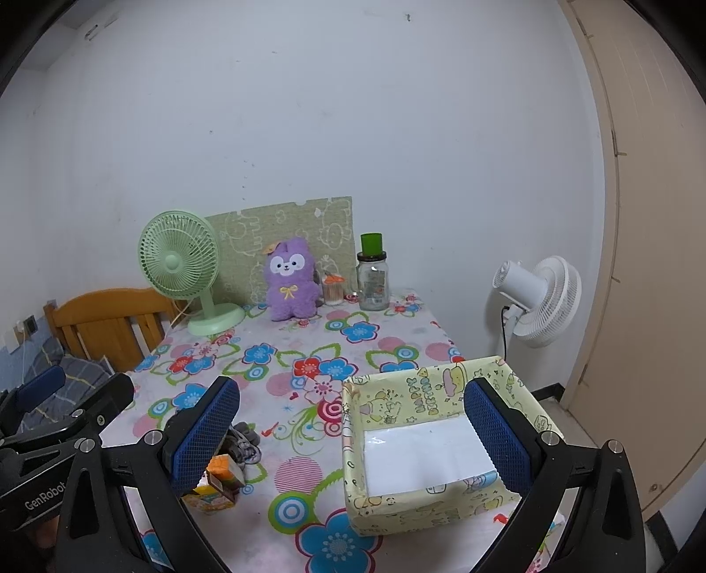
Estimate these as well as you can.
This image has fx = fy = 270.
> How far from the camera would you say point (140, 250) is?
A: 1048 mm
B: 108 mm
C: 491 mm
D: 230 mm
C
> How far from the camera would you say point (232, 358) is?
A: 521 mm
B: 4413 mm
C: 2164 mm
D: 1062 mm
A
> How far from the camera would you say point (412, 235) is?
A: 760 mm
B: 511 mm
A
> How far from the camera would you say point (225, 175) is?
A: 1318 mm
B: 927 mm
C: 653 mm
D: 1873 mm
C
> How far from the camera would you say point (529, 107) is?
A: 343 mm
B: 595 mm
B
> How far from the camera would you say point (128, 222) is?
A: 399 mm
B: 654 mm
B
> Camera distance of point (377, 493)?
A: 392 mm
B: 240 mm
B
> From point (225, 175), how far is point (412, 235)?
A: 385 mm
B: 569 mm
B
